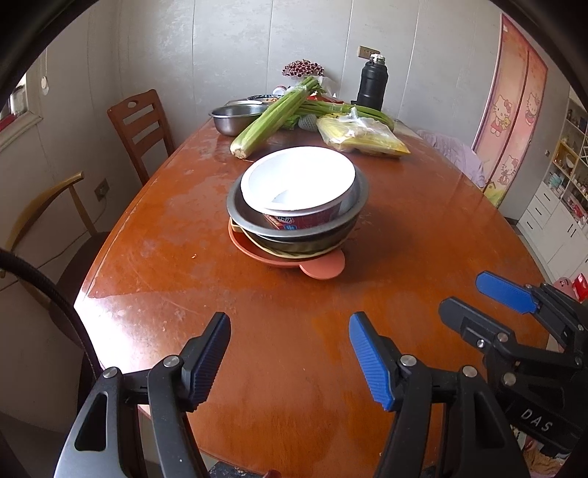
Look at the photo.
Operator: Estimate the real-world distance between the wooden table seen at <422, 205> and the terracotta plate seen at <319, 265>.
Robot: 27.8 centimetres
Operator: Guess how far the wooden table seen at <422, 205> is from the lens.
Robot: 35.4 centimetres
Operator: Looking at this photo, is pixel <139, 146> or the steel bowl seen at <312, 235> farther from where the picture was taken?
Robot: Pixel <139, 146>
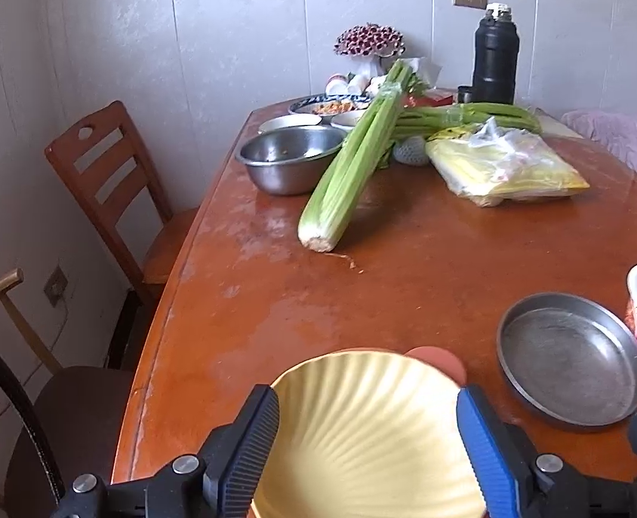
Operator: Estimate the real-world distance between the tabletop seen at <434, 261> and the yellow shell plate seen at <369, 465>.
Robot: 23.0 centimetres
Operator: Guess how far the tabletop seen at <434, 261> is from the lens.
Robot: 36.6 centimetres
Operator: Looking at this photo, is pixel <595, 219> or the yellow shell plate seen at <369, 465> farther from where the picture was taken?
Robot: Pixel <595, 219>
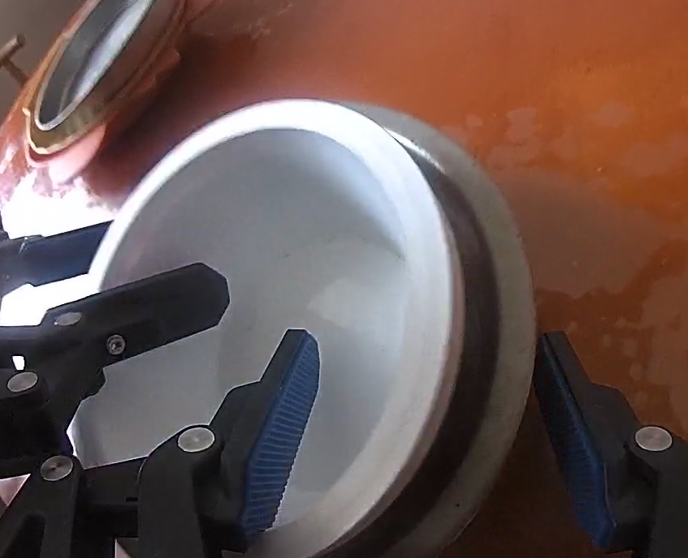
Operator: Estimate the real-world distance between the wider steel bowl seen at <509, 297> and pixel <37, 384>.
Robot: 9.9 centimetres
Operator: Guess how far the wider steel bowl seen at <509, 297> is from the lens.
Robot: 9.7 centimetres
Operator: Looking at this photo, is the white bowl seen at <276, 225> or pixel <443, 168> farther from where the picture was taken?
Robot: The white bowl seen at <276, 225>
